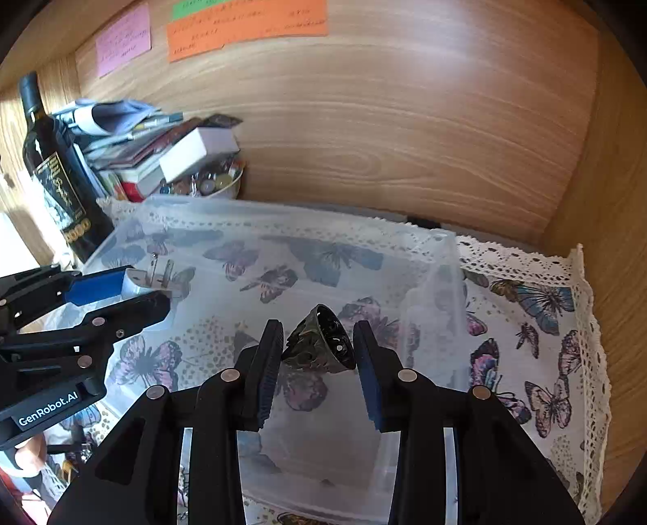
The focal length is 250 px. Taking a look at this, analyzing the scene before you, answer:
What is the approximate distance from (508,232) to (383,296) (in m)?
0.22

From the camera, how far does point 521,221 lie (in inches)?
9.92

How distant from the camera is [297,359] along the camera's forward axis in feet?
0.35

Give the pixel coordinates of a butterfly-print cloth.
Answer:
(538, 324)

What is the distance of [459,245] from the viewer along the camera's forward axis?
8.77 inches

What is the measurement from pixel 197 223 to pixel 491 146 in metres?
0.33

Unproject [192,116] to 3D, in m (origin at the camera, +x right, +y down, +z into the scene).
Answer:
(-0.172, -0.195, 0.259)

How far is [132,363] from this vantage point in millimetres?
149

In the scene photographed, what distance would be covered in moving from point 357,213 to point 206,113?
233mm

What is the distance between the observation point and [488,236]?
0.26 meters

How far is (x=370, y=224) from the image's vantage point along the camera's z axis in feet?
0.78

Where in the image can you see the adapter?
(154, 279)

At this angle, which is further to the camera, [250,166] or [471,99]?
[250,166]

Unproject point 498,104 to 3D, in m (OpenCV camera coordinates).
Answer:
(0.181, -0.163, 0.171)

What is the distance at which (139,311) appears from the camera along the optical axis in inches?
3.98

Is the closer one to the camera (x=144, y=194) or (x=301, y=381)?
(x=301, y=381)

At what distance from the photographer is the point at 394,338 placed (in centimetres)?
17.5

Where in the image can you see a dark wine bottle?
(58, 181)

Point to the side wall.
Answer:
[608,202]

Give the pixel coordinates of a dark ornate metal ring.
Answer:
[321,346]

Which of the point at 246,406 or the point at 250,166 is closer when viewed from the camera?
the point at 246,406

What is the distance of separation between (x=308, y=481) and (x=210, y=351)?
0.377 ft
